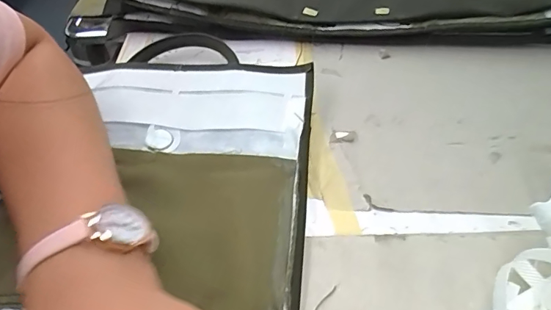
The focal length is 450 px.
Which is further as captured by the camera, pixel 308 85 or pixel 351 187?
pixel 308 85

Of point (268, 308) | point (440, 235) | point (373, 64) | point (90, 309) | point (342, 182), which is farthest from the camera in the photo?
point (373, 64)

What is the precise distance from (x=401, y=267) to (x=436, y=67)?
8.66 inches

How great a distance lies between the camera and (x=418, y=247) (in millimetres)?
291

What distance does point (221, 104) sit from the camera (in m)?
0.362

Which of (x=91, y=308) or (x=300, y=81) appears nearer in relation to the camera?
(x=91, y=308)

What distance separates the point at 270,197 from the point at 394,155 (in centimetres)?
10.5

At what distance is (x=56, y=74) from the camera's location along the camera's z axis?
0.997ft

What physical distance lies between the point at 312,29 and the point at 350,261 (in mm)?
244

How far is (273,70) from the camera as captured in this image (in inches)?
15.08

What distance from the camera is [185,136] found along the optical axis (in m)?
0.350

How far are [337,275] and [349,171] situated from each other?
0.086 metres

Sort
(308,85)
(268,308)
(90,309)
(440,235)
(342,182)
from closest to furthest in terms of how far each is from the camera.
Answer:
(90,309) < (268,308) < (440,235) < (342,182) < (308,85)

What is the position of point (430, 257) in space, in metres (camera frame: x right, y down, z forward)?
(0.097, 0.063, 0.287)

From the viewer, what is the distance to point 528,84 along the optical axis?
0.398 meters

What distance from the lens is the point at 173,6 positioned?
1.427 ft

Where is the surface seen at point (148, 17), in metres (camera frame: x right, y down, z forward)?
(-0.131, -0.141, 0.448)

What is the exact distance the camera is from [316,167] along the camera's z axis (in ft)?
1.118

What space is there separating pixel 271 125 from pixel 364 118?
0.081 meters

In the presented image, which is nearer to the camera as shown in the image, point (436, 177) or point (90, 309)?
point (90, 309)

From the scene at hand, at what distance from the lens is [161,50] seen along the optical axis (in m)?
0.429

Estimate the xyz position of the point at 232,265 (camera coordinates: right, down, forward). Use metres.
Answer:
(-0.026, 0.067, 0.280)

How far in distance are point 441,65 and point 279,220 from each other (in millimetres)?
239
